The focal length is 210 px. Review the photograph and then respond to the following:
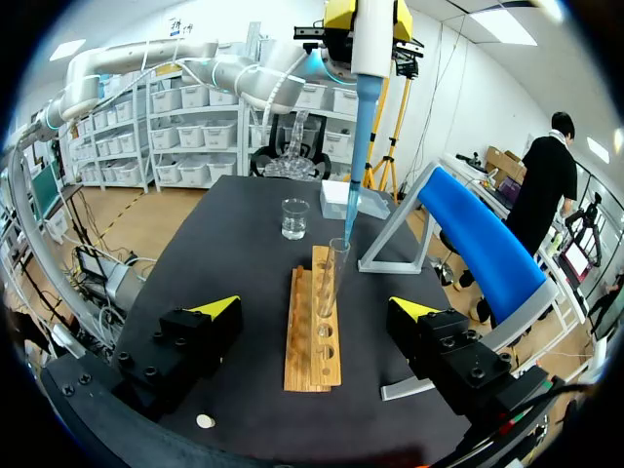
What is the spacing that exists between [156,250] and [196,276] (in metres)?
1.392

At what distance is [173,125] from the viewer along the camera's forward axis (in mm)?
1688

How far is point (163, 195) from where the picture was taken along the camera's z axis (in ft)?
6.211

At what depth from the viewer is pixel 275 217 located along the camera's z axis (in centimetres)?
57.1

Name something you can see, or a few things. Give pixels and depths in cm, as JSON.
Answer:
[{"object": "wooden rack", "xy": [314, 341], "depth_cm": 22.8}, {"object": "test tube", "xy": [334, 283], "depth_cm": 21.9}]

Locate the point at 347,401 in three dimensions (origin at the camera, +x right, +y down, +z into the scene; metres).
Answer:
(0.047, 0.257, 0.222)

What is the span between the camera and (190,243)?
0.436m

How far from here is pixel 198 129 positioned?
1.555 m

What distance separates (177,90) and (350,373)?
7.780 ft

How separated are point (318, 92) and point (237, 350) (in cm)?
181.3

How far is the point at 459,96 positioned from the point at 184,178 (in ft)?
11.419

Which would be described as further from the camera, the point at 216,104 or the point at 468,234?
the point at 216,104

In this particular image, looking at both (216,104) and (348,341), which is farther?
(216,104)

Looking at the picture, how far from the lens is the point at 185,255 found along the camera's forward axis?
0.403 metres

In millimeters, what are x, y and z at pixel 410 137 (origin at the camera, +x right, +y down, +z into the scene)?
(1165, -1104, 2165)

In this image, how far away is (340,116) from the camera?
161.6cm

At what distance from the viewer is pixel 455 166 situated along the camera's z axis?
179.5 centimetres

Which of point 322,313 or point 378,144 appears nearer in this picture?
point 322,313
